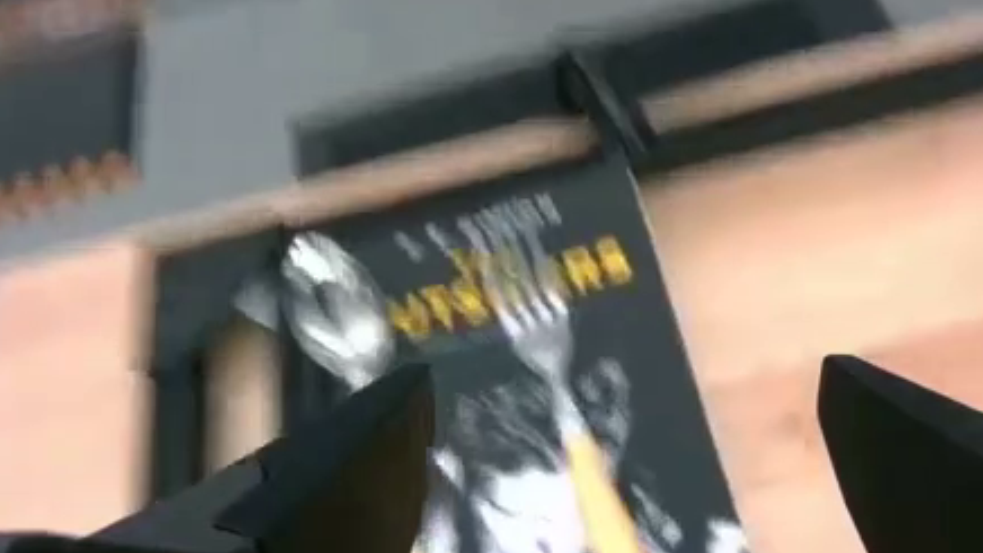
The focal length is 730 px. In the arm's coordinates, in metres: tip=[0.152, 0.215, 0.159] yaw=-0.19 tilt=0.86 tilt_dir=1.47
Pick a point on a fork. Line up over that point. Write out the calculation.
Fork: at (535, 317)
Going straight down, the gripper lands at: (642, 546)
Gap right in the picture ~ -0.038 m
Gap up in the picture ~ 0.087 m
Picture right, in the arm's axes = (cos(yaw), sin(yaw)) = (cos(-0.19), sin(-0.19)) = (0.982, -0.189)
Picture up, in the arm's axes = (-sin(yaw), cos(yaw)) = (0.189, 0.982)
Move = gap right * picture right + gap up * picture up = -0.038 * (0.982, -0.189) + 0.087 * (0.189, 0.982) = (-0.021, 0.093) m
Target = tip + move = (0.152, 0.215) + (-0.021, 0.093) = (0.131, 0.308) m
Distance to move = sqrt((-0.021)**2 + 0.093**2) = 0.095 m
Lined up before the move (within 0.02 m)? 0.095 >= 0.02, so no
